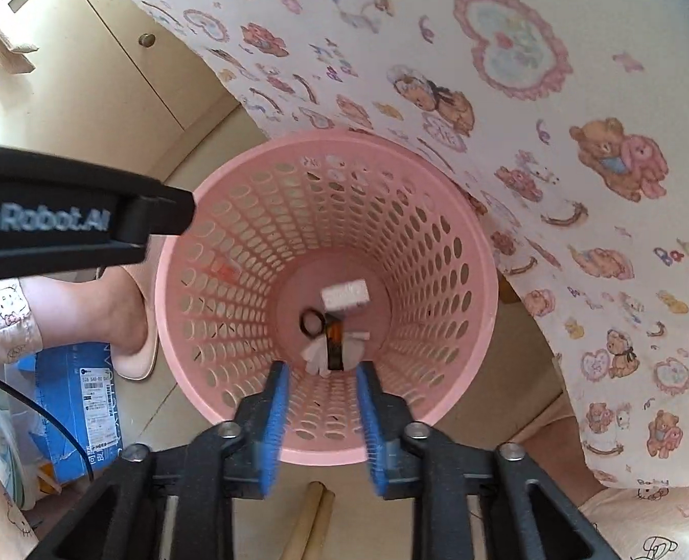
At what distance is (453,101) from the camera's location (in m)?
0.097

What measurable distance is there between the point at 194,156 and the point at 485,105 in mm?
499

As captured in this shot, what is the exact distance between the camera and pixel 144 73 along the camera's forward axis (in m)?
0.270

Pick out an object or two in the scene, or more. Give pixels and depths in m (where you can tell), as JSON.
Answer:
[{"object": "cartoon-printed cloth", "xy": [503, 98], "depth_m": 0.077}, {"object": "pink perforated basket", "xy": [232, 231], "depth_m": 0.268}, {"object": "dark ring", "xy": [311, 325]}, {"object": "white block", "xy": [346, 295], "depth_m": 0.346}, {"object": "blue box", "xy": [73, 405], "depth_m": 0.283}]

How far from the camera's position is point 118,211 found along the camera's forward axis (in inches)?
1.81

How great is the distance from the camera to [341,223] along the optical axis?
345mm

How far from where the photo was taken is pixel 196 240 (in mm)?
230

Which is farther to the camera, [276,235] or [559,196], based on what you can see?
[276,235]

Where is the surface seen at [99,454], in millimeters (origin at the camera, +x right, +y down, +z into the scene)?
(-356, 256, 302)

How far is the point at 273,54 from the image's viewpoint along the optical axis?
139mm

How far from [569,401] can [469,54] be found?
462 mm

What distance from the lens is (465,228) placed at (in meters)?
0.215

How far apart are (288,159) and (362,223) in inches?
4.85

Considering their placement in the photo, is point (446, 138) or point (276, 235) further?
point (276, 235)

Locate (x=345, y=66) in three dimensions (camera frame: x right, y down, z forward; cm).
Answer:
(0.2, -9.7, 11.9)

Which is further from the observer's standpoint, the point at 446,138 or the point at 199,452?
the point at 446,138

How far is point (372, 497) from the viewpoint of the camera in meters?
0.361

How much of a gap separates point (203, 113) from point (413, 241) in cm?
39.0
